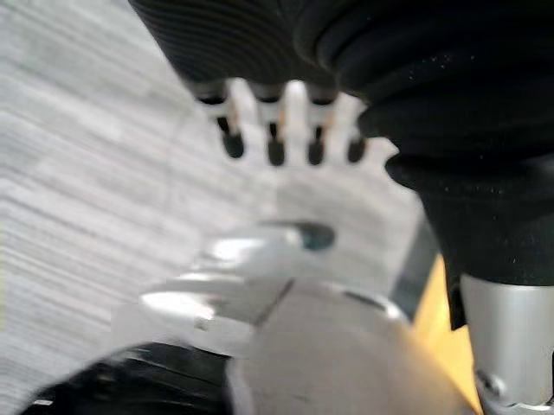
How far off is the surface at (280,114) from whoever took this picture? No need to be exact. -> about 17 centimeters
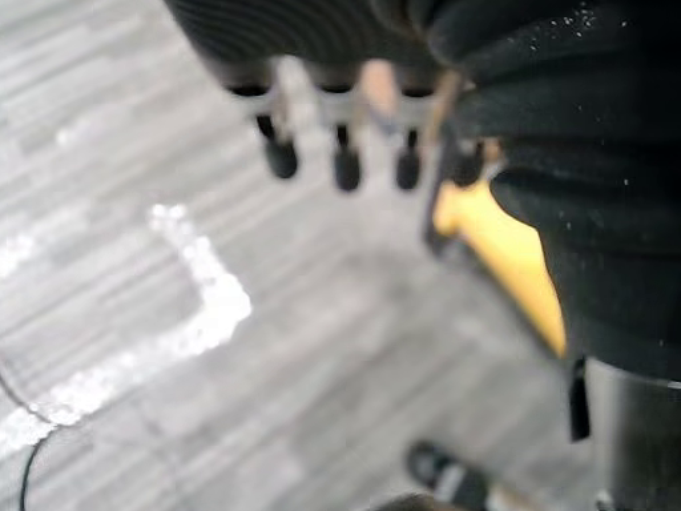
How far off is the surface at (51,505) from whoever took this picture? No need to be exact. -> about 53 centimeters
